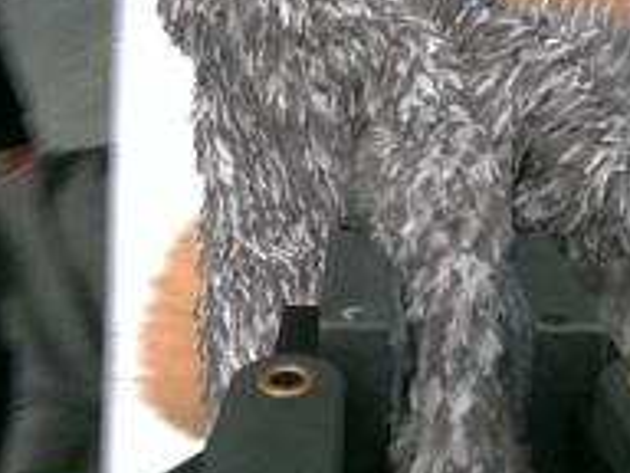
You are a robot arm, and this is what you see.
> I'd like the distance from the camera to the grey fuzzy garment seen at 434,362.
3.2 inches
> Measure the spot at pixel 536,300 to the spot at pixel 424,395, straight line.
0.6 inches
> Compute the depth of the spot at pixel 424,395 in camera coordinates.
3.1 inches
